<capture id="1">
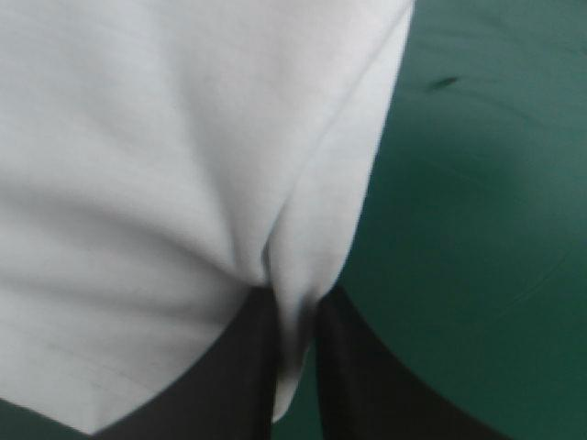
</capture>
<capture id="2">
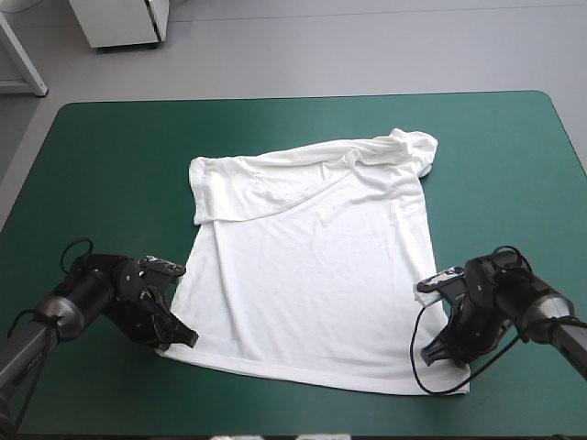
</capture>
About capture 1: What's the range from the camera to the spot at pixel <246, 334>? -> About 9 centimeters.
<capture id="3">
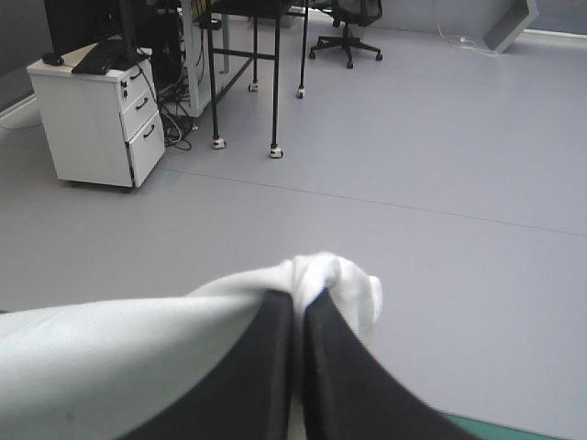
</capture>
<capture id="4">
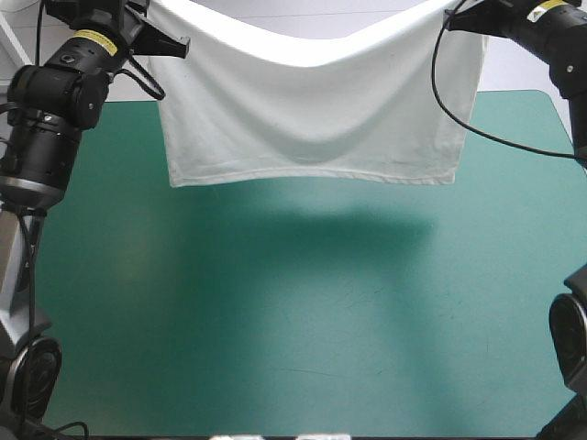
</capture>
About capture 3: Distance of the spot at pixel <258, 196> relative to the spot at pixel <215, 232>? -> About 31 centimeters.
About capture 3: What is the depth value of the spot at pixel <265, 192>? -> About 213 centimeters.
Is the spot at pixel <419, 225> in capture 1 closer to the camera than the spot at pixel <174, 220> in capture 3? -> Yes.
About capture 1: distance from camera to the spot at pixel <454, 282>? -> About 11 centimeters.
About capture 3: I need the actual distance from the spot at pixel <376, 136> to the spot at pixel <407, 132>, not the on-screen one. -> About 19 centimeters.
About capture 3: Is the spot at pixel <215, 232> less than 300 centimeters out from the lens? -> Yes.
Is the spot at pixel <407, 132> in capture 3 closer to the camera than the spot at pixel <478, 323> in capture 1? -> No.
